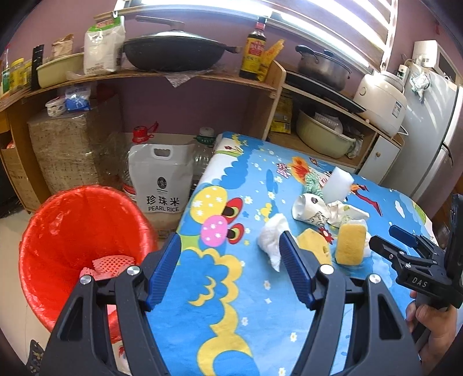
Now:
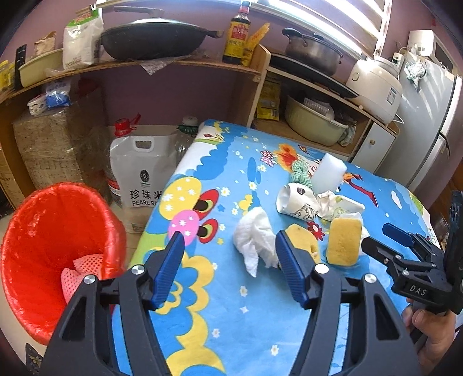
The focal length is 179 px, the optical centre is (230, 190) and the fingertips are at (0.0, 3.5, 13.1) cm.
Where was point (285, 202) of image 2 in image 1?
[300, 210]
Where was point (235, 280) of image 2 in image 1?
[260, 275]
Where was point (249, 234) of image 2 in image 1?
[273, 236]
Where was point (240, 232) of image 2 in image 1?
[265, 234]
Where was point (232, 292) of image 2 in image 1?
[257, 285]
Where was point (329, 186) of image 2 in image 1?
[337, 197]
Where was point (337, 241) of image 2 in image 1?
[345, 243]
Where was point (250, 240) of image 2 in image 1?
[274, 241]
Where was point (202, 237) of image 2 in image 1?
[231, 239]
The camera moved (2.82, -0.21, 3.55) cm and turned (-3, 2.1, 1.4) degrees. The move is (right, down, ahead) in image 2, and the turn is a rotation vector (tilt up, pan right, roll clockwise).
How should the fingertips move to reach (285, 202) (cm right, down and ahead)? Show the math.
Match in image 1: (300, 210)
Lens distortion: small
With the camera's turn undone = (300, 210) rotated by (3, -2.1, -1.4) degrees = (293, 199)
Disparity in x = 293 - 285 = 8 px, too small to triangulate
Estimated depth: about 26.7 cm
Right of the camera: about 8.4 cm
Down from the camera: about 1.9 cm
From the fingertips = (right, down, depth) - fingertips = (8.4, 1.9, 26.7) - (0.0, 3.5, 13.1) = (8.4, -1.6, 13.6) cm
Would closing now pinch that exact spot? no
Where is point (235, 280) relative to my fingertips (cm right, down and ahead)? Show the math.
Match in image 1: (260, 275)
Lens distortion: too large to triangulate
Estimated depth: about 18.4 cm
Right of the camera: about 0.6 cm
Down from the camera: about 10.2 cm
From the fingertips = (right, down, depth) - fingertips = (0.6, 10.2, 18.4) - (0.0, 3.5, 13.1) = (0.6, 6.7, 5.3) cm
Would closing now pinch that exact spot? no
